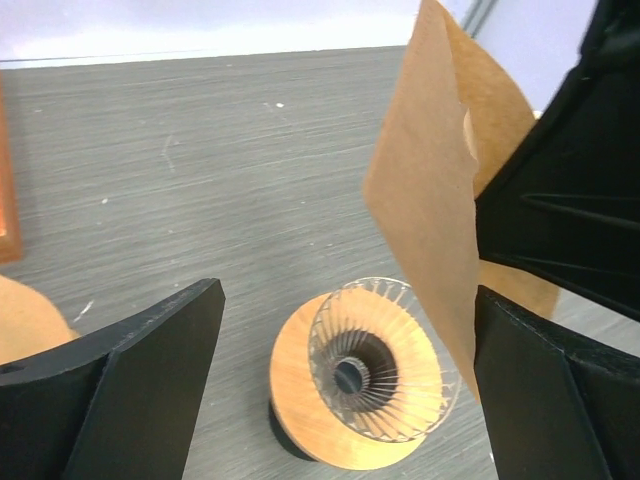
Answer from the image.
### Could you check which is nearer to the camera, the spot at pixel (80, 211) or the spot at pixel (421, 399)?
The spot at pixel (421, 399).

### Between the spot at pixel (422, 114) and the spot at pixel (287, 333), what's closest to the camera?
The spot at pixel (422, 114).

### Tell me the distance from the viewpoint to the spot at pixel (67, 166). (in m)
Around 0.48 m.

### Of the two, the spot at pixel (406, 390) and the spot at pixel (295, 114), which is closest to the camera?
The spot at pixel (406, 390).

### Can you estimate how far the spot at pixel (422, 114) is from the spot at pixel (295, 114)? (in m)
Around 0.49 m.

